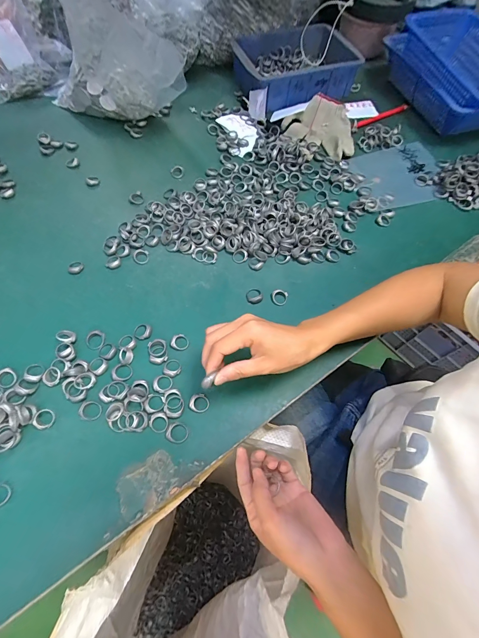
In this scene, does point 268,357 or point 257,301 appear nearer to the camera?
point 268,357

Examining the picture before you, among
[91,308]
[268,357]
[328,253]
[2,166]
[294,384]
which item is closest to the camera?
[268,357]

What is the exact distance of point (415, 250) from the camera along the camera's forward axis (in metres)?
0.500

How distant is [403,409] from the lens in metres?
0.407

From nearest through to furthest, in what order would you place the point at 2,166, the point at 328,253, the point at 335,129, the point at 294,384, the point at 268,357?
the point at 268,357 < the point at 294,384 < the point at 328,253 < the point at 2,166 < the point at 335,129

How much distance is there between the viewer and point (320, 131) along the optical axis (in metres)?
0.622

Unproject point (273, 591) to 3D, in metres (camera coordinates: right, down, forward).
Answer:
(0.038, 0.305, 0.345)

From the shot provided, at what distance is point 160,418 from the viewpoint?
0.363 metres

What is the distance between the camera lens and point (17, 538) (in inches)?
12.47

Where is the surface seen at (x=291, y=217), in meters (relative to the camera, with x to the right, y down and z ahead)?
(0.084, -0.164, 0.499)

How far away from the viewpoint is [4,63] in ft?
2.127

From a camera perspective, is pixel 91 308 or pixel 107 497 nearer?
pixel 107 497

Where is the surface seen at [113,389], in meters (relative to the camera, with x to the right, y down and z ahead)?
(-0.154, 0.086, 0.375)

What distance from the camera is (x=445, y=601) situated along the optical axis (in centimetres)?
19.3

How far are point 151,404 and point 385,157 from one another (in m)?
0.625

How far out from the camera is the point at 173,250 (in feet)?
1.579

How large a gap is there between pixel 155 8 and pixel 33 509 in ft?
3.051

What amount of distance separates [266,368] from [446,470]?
0.167m

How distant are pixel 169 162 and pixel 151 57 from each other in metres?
0.170

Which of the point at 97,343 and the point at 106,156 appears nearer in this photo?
the point at 97,343

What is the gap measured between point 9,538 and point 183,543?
0.623 m

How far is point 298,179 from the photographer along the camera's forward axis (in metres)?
0.564

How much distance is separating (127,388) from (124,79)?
1.879 feet
